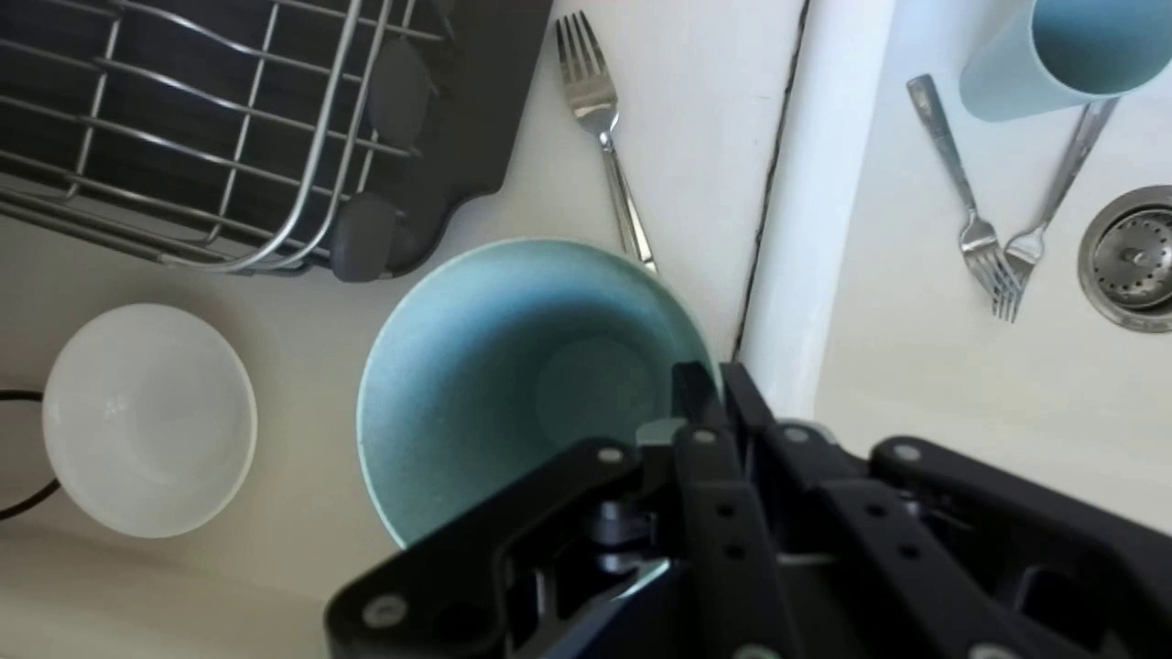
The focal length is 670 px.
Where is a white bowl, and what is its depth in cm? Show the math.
Position in the image: (148, 390)
Edge pixels: (149, 304), (149, 536)
Apparent size = 536 - 304 = 232 px
True size ~ 13.6 cm
Distance = focal length * true size / apparent size = 670 * 13.6 / 232 = 39.3 cm
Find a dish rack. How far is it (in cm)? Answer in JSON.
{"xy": [193, 145], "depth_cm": 36.3}
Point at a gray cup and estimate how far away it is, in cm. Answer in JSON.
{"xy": [1076, 51], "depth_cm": 47.5}
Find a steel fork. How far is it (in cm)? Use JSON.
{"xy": [591, 94], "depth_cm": 37.1}
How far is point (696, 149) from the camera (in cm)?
37.6
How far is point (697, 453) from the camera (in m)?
0.122
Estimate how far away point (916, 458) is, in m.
0.118
